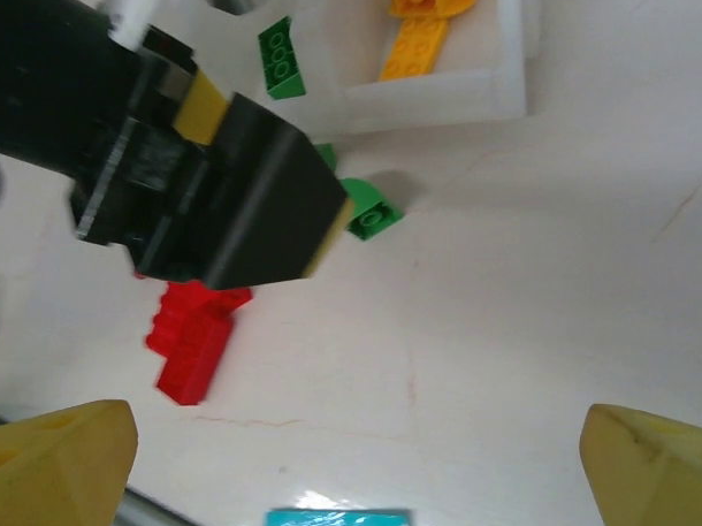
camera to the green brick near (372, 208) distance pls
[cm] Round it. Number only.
28
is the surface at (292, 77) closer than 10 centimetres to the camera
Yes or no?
No
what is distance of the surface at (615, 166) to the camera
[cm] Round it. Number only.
23
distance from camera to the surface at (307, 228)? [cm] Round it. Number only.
16
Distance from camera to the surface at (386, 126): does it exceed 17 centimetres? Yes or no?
Yes
